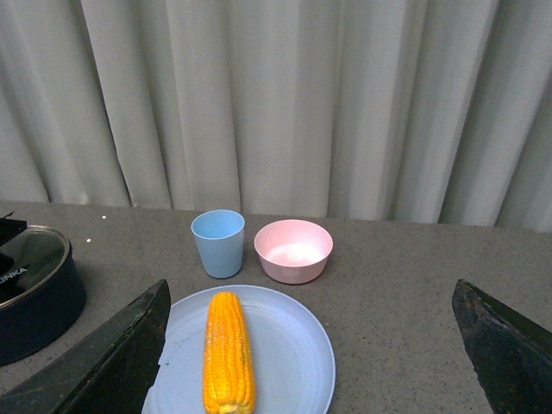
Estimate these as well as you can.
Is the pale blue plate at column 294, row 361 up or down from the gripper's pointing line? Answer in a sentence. For pointing at the pale blue plate at column 294, row 361, the required vertical shift in the tool frame is down.
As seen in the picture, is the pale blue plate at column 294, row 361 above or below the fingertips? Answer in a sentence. In the picture, the pale blue plate at column 294, row 361 is below the fingertips.
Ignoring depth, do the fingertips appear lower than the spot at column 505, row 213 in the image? Yes.
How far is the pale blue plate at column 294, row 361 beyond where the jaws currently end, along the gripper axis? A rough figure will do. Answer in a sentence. The axial distance from the jaws to the pale blue plate is 17 centimeters.
